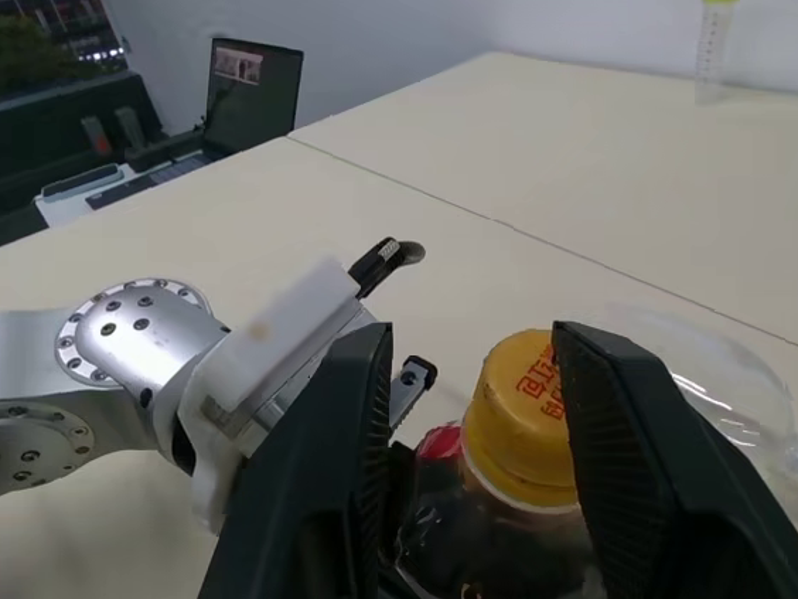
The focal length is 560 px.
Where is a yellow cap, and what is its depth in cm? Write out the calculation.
Pixel: (531, 408)
Edges: (501, 342), (525, 510)
Size in pixels = sqrt((525 - 501)^2 + (510 - 342)^2) = 170 px
Real size: about 3.1 cm
Depth = focal length * real size / size in pixels = 560 * 3.1 / 170 = 10.2 cm
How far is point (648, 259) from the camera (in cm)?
38.5
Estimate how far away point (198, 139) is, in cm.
107.4
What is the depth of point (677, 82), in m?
0.64
